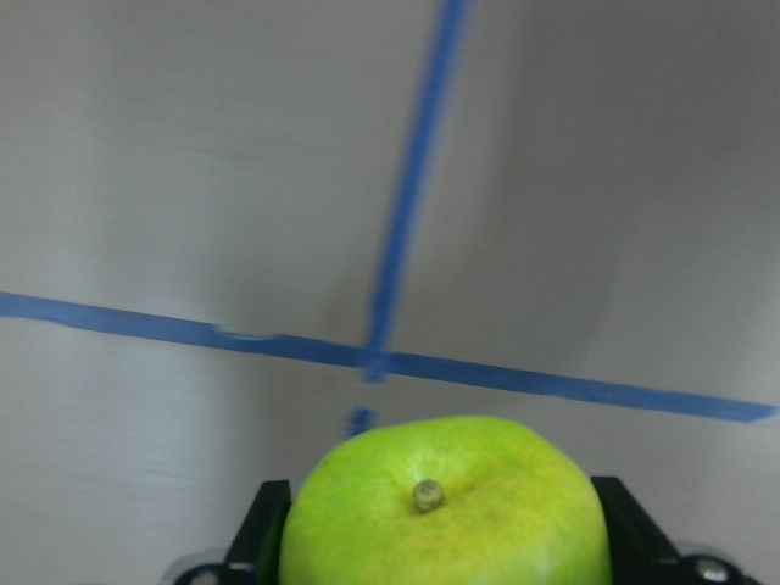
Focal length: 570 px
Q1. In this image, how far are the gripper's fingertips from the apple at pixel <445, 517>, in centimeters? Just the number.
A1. 4

